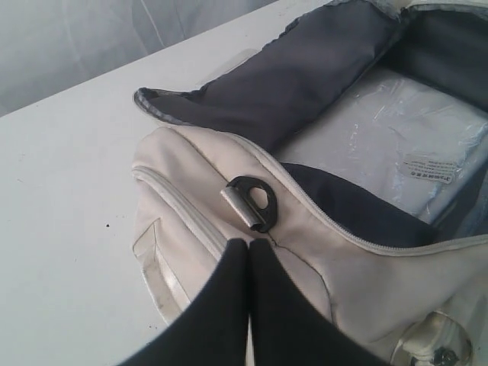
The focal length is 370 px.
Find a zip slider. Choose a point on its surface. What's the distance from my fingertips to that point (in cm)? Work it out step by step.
Where the fingertips would meet: at (248, 266), depth ≈ 12.0 cm
Zip slider: at (260, 220), depth ≈ 26.4 cm
Ahead = object depth - fingertip depth = 26.4 - 12.0 = 14.4 cm
Right of the fingertips ≈ 1.1 cm
Down from the fingertips ≈ 0.7 cm
Straight-line distance = √(ahead² + right² + down²) = √(14.4² + 1.1² + 0.7²) = 14.5 cm
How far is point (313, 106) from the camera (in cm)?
43.6
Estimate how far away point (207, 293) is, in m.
0.084
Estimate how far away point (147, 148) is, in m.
0.315
